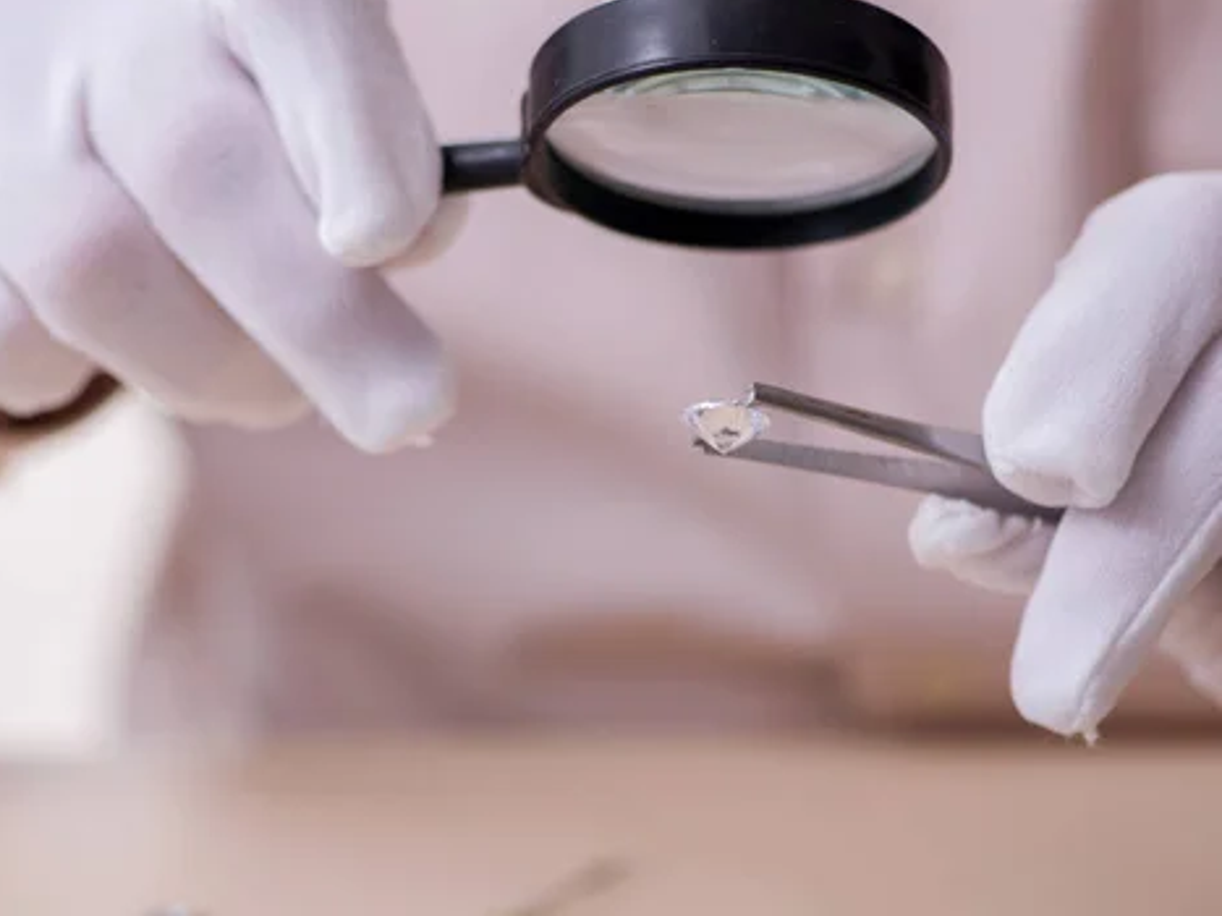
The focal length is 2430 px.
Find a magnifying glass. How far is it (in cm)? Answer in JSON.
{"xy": [726, 119], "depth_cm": 36.1}
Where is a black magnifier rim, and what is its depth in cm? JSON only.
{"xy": [733, 43], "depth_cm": 33.7}
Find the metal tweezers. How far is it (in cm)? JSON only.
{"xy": [914, 475], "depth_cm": 36.8}
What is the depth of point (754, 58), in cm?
33.7
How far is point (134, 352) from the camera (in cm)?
43.1
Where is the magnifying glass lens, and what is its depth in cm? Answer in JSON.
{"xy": [741, 142], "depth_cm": 36.8}
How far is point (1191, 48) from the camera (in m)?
0.401
